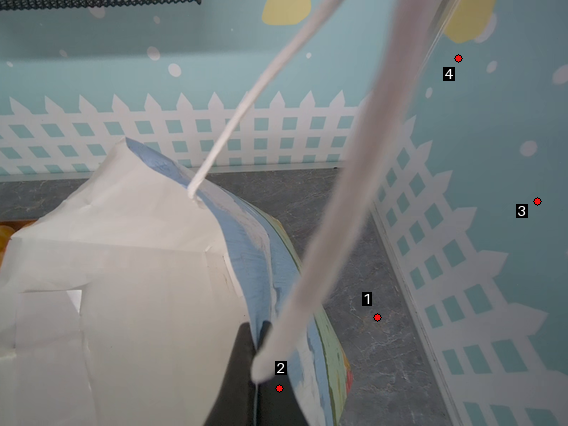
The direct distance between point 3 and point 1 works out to 240 mm.
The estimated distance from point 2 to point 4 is 443 mm.
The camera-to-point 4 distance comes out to 349 mm.
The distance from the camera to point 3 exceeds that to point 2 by 211 mm.
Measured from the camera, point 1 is 408 mm away.
